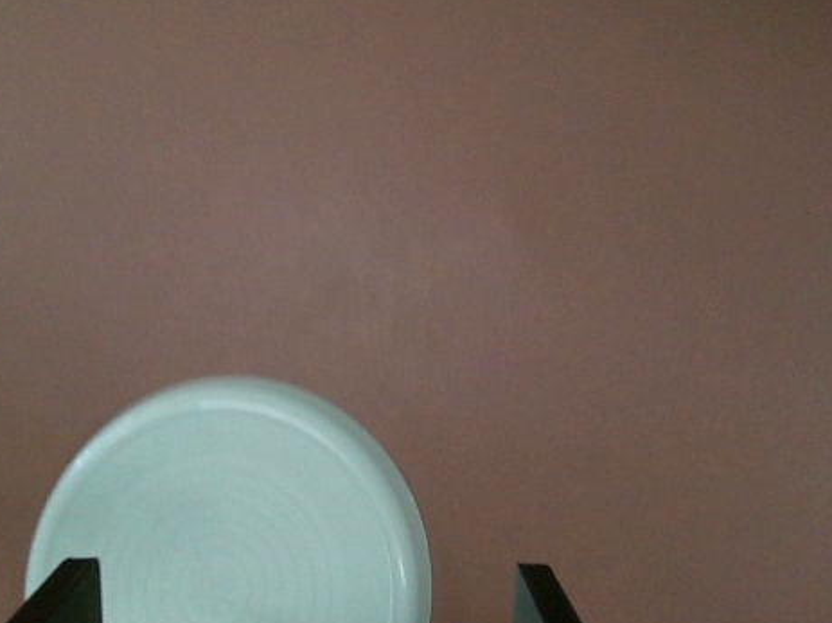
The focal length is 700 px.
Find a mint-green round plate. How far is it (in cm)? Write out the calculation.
Location: (248, 521)
Endpoints: (31, 557), (428, 557)
Apparent size = 428 - 31 = 397 px
Physical size ≈ 17.8 cm
Depth = focal length · physical size / apparent size = 700 · 17.8 / 397 = 31.4 cm
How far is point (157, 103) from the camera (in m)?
0.36
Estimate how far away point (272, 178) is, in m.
0.35
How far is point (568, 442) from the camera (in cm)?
31.1
